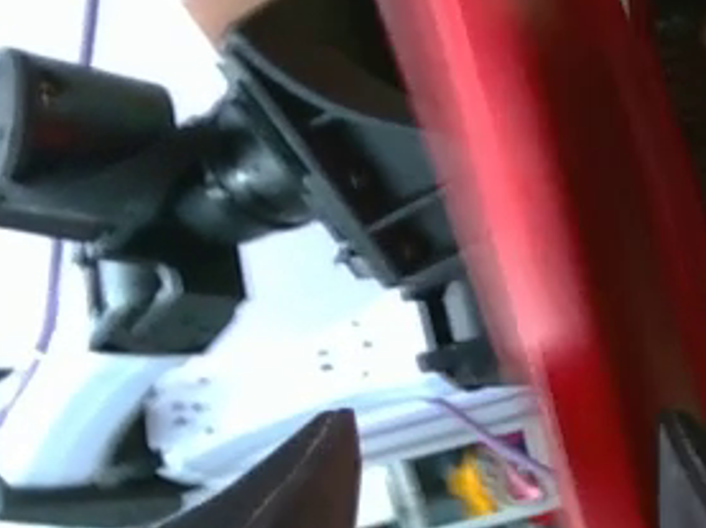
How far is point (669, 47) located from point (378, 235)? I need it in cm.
11.2 cm.

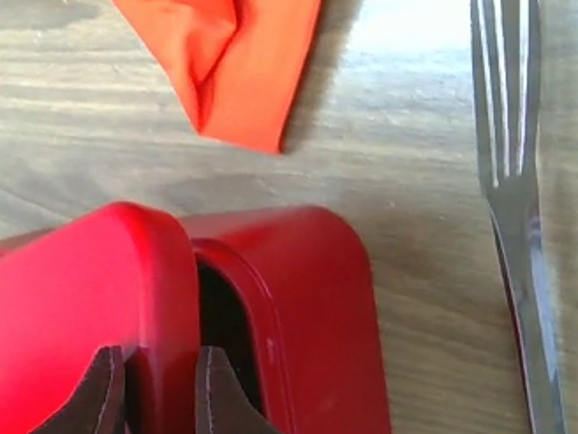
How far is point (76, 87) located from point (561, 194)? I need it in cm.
18.3 cm.

